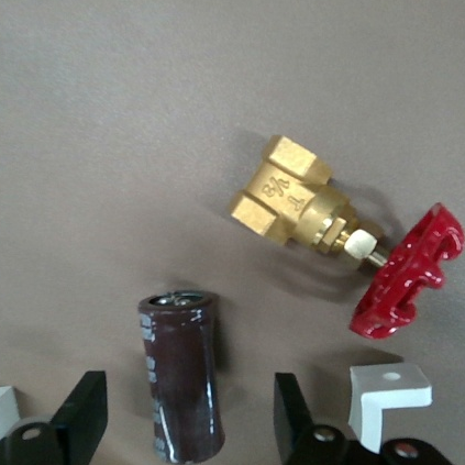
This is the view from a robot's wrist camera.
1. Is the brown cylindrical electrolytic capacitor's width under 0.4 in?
Nope.
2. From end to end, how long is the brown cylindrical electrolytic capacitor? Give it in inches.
About 2.5 in.
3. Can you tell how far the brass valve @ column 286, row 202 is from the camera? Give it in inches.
About 5.9 in.
